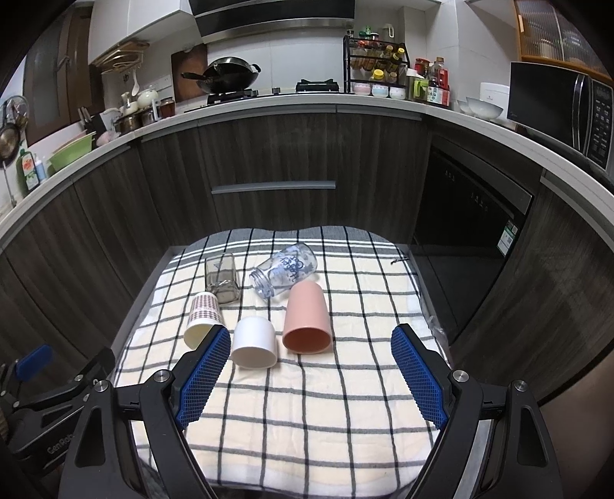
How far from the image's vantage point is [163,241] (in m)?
1.221

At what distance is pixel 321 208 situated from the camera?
1.110m

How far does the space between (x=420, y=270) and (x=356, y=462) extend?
1000 millimetres

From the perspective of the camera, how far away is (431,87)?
28.11 inches

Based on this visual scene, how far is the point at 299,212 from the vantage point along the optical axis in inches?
44.39

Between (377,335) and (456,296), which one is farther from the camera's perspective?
(456,296)

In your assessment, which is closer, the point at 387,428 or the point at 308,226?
the point at 387,428

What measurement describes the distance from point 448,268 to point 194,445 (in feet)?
3.018

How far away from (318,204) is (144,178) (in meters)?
0.951

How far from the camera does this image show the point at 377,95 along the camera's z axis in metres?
0.953

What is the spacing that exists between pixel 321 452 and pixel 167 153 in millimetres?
1255

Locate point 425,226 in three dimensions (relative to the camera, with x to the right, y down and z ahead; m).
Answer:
(0.530, -0.172, 0.998)

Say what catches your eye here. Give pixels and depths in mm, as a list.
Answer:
- pink cup (307, 319): 333 mm
- white cup (254, 342): 308 mm
- wok (230, 75): 818 mm
- checked cloth (326, 415): 284 mm

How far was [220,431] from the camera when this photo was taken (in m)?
0.257

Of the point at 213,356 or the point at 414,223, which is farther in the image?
the point at 414,223

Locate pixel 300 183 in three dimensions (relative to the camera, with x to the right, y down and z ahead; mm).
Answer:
(-46, -363, 1026)

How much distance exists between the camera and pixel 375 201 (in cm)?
106.7

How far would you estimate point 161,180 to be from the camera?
1.003 m
